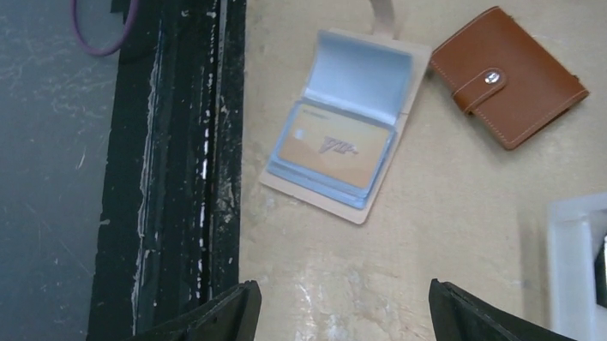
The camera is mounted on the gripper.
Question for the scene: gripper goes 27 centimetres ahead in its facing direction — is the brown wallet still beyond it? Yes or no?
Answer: No.
